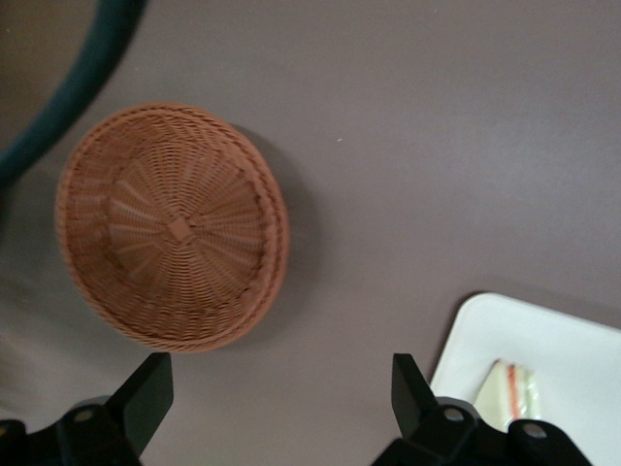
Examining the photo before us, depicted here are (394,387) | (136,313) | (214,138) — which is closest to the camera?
(394,387)

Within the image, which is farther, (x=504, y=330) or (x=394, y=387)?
(x=504, y=330)

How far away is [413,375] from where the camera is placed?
0.127m

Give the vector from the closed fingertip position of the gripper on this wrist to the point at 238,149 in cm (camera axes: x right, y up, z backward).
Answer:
(-6.8, 14.6, -23.7)

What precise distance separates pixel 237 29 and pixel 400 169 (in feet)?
0.811

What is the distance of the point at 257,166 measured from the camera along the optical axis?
1.313ft

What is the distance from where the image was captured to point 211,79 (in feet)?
1.465

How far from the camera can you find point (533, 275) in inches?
16.67

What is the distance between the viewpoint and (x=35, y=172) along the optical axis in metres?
0.512

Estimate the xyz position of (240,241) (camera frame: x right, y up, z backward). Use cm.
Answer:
(-8.9, -0.4, -46.0)

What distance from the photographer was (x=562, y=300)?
423 millimetres

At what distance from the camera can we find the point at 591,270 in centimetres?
41.2

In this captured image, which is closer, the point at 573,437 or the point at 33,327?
the point at 573,437

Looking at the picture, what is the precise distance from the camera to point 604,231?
0.403 m

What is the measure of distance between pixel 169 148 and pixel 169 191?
0.174 feet

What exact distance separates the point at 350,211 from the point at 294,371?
0.742 feet

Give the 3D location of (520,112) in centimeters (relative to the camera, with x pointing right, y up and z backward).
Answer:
(22.0, 13.3, -39.6)

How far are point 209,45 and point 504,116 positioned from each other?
34.3 centimetres

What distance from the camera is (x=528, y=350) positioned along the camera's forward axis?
17.25 inches

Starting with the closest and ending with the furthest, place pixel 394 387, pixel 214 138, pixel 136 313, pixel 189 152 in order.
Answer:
1. pixel 394 387
2. pixel 214 138
3. pixel 189 152
4. pixel 136 313

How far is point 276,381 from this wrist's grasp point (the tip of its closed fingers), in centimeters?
37.3

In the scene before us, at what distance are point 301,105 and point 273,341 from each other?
29.8 cm

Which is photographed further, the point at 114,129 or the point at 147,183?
the point at 147,183

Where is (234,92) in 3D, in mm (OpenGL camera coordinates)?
(-93, 172, -445)

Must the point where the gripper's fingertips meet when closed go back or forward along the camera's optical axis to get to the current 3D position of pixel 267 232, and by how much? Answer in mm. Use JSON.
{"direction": "forward", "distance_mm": 281}

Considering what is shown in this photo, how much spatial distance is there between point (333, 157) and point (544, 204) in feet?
0.781

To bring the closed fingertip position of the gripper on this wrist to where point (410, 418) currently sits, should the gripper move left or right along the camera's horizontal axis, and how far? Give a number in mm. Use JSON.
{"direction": "right", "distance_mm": 43}
